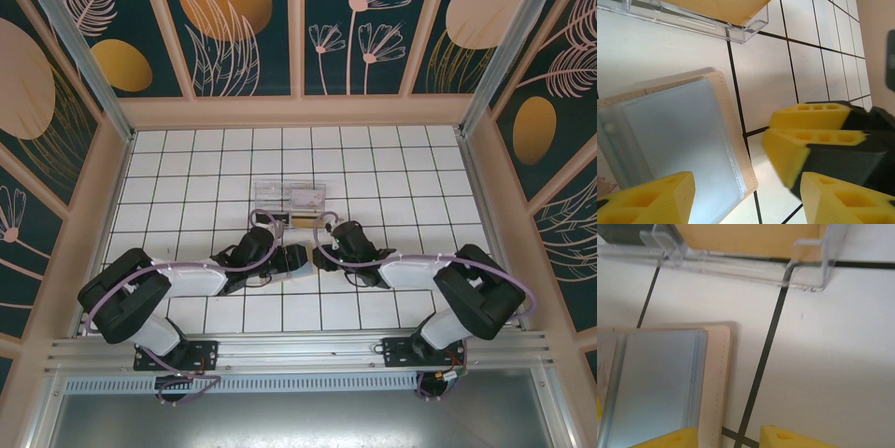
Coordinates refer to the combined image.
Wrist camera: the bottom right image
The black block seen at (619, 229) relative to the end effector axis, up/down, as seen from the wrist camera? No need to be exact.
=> 9cm up
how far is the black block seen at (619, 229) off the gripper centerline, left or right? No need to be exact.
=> 8cm left
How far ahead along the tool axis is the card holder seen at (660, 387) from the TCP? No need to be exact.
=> 4cm
